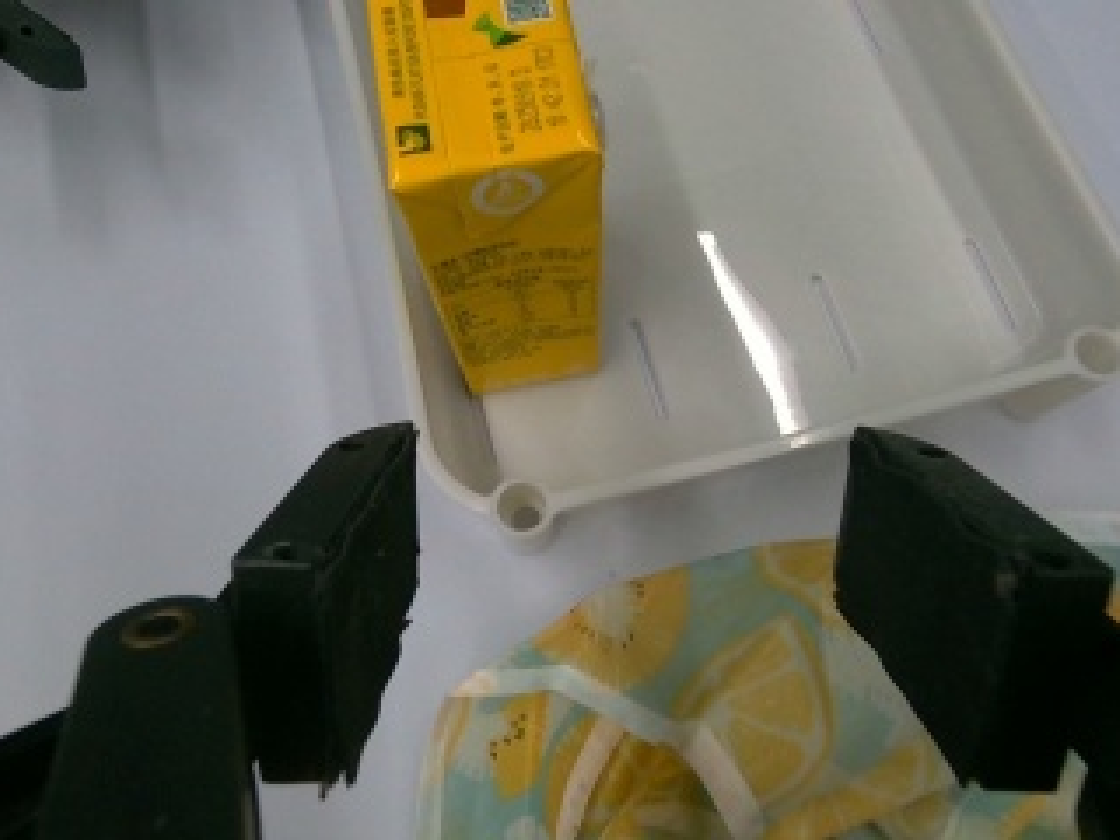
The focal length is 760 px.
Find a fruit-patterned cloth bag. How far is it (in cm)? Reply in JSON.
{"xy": [698, 712], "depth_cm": 15.1}
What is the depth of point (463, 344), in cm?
20.3
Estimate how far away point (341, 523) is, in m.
0.07
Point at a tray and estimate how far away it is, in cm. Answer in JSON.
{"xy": [869, 271], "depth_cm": 25.4}
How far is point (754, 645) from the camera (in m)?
0.15
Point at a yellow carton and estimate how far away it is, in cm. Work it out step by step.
Position in the image: (491, 141)
Opposite edges: (398, 200), (600, 174)
Size in pixels = sqrt((600 - 398)^2 + (200 - 174)^2) = 204 px
True size: about 3.9 cm
Depth = focal length * true size / size in pixels = 760 * 3.9 / 204 = 14.5 cm
